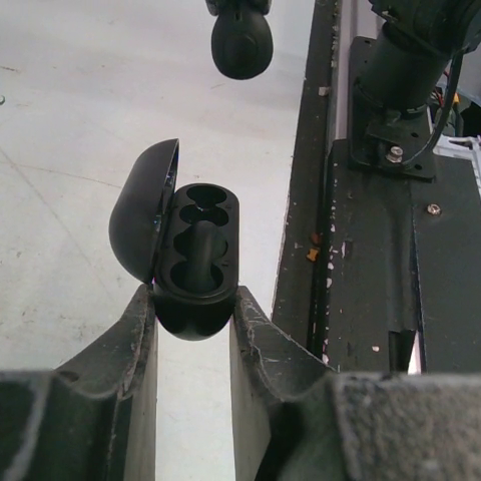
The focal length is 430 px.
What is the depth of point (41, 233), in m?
0.290
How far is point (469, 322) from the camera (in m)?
0.273
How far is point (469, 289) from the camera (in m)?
0.287
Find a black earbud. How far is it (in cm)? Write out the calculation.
Position in the image: (241, 39)
Edge pixels: (211, 40), (272, 40)
Size in pixels = 272 - 211 = 61 px
True size ≈ 1.5 cm
Depth = focal length · true size / size in pixels = 430 · 1.5 / 61 = 10.6 cm
